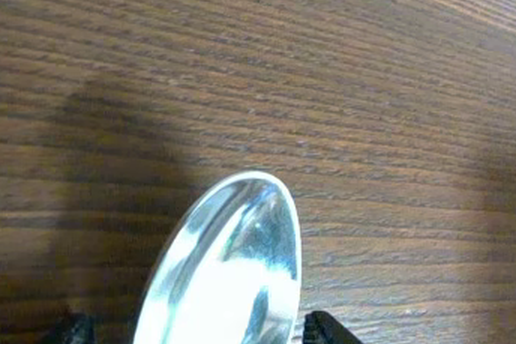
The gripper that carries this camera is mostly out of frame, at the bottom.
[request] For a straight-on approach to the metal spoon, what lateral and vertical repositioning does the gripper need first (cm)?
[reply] 0.5 centimetres right and 0.4 centimetres up.
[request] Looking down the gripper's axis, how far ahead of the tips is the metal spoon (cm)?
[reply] 0.6 centimetres.
